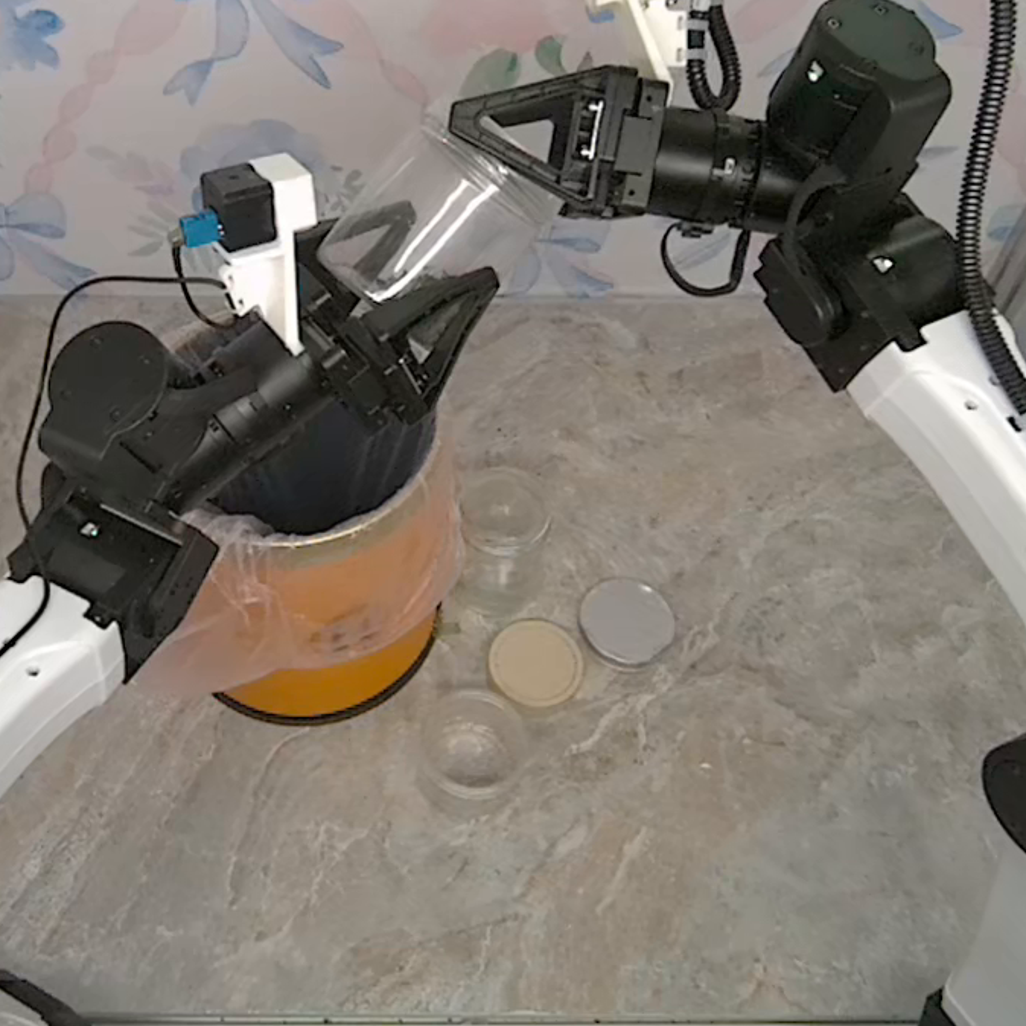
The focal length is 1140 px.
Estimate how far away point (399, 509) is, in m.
0.754
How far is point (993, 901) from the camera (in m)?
0.609
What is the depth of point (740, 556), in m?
1.044
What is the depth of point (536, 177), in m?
0.558
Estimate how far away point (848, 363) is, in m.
0.553
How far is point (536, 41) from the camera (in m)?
1.036
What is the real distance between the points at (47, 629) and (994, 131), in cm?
48.2
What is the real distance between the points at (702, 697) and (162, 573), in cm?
57.4
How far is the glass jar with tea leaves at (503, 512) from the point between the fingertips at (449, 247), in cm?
37.2
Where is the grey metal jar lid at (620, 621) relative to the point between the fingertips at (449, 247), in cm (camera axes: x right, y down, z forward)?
16.9, 26.8, 38.2
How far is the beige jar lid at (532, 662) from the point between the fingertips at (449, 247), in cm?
46.5
